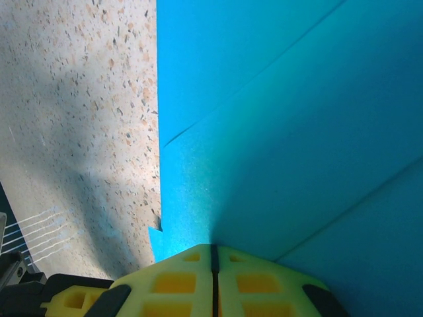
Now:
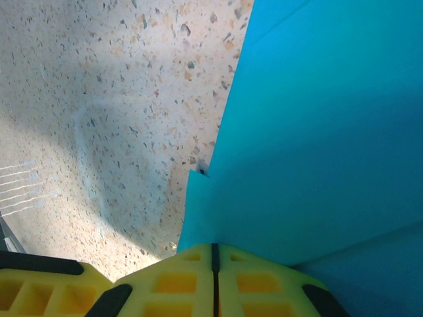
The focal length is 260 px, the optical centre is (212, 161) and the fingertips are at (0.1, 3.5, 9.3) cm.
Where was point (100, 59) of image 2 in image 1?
[77, 130]
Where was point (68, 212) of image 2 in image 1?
[80, 252]
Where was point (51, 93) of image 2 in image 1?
[51, 156]
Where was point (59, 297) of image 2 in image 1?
out of view
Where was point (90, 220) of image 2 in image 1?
[96, 257]
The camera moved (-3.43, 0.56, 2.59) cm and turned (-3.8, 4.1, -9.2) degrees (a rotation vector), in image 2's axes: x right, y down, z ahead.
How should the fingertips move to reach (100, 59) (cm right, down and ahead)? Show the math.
Same point in image 1: (77, 130)
Lens distortion: small
Without the rotation = (77, 130) rotated by (3.8, -4.1, 9.2) degrees = (59, 87)
Parallax in x = 59 − 100 = -41 px
Pixels from centre = 59 − 212 = -153 px
Depth = (focal length × move right − pixels from centre × move ahead) ÷ parallax = (260 × (-3.43) − (-153) × 2.59) ÷ (-41) = (-891.8 − (-396.27)) ÷ (-41) = -495.53 ÷ (-41) = 12.1 cm
Right of the camera = (x − centre x) × depth ÷ focal length = (100 − 212) × 12.1 ÷ 260 = -5.2 cm
Down from the camera = (y − centre y) × depth ÷ focal length = (59 − 161) × 12.1 ÷ 260 = -4.7 cm
Offset = (right, down, depth) − fingertips = (-5.2, -4.7, 12.1) − (0.1, 3.5, 9.3) = (-5.3, -8.2, 2.8) cm
Is that point where the fingertips would close? no
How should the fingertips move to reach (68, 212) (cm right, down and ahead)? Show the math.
Same point in image 1: (80, 252)
Lens distortion: small
Without the rotation = (80, 252) rotated by (3.8, -4.1, 9.2) degrees = (46, 212)
Parallax in x = 46 − 68 = -22 px
Pixels from centre = 46 − 212 = -166 px
Depth = (focal length × move right − pixels from centre × move ahead) ÷ parallax = (260 × (-3.43) − (-166) × 2.59) ÷ (-22) = (-891.8 − (-429.94)) ÷ (-22) = -461.86 ÷ (-22) = 21.0 cm
Right of the camera ≈ -11.8 cm
Down from the camera ≈ 4.2 cm
Offset = (right, down, depth) − fingertips = (-11.8, 4.2, 21.0) − (0.1, 3.5, 9.3) = (-11.9, 0.7, 11.7) cm
Is that point where the fingertips would close? no
